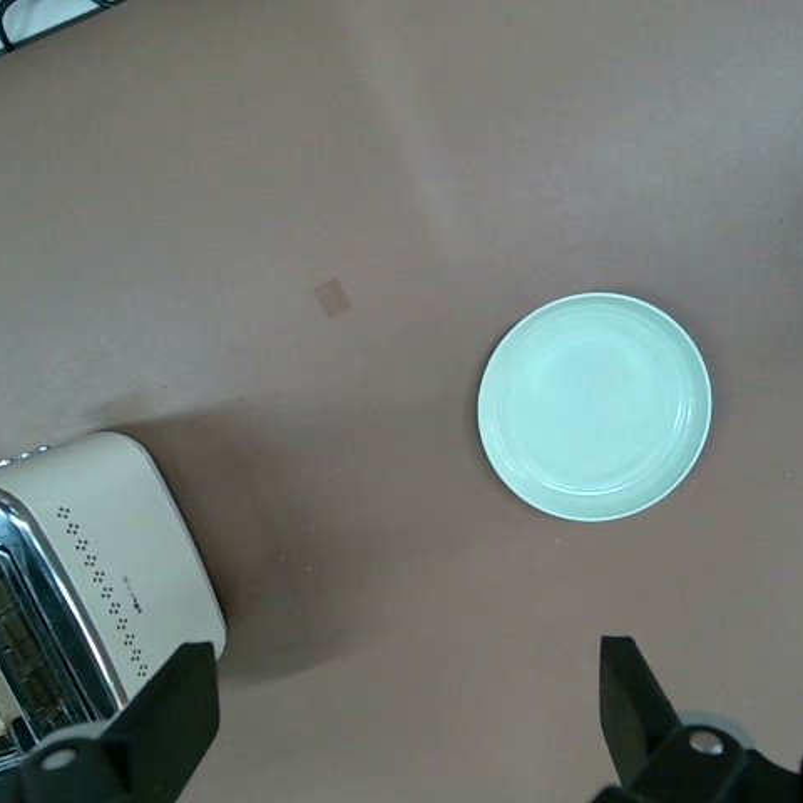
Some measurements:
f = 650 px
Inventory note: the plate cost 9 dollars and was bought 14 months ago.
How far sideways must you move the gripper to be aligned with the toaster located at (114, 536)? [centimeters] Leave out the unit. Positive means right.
-25.3
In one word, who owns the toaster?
Unknown
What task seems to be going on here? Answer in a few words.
Possibly reaching for tabletop items
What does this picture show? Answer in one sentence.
A view from above of a plain brownish-grey surface with a round pale green plate on the right, part of a cream and chrome toaster on the left, and two black gripper fingers at the bottom.
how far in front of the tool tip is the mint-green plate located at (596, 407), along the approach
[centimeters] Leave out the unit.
41.0
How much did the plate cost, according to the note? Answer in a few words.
9 dollars
